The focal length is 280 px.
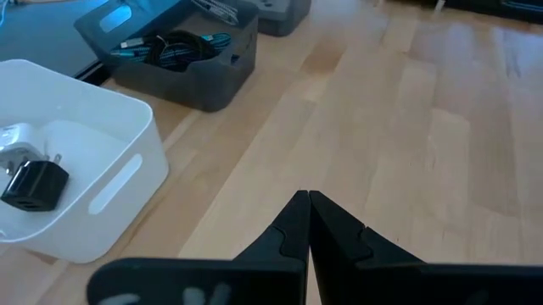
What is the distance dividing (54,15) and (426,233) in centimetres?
68.5

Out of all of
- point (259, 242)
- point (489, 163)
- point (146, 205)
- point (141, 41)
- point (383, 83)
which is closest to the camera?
point (259, 242)

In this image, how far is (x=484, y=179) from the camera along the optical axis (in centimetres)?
30.7

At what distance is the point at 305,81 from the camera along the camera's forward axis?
0.406 m

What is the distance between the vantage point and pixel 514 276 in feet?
0.109

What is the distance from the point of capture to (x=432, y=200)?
288 mm

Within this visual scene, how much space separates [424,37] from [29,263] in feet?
2.060

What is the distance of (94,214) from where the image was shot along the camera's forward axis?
8.23 inches

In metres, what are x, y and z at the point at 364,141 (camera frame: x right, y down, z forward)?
(0.111, -0.017, 0.336)

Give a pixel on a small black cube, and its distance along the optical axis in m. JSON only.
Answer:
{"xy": [35, 185], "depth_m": 0.247}

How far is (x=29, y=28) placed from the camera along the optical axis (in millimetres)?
468

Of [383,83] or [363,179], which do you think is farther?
[383,83]

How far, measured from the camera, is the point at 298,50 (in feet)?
1.498

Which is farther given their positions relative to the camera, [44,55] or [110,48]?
[44,55]

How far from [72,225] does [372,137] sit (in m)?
0.312

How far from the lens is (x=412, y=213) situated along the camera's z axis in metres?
0.278

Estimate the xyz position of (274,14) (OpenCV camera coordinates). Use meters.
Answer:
(0.001, -0.232, 0.448)

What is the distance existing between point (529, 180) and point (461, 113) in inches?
4.39
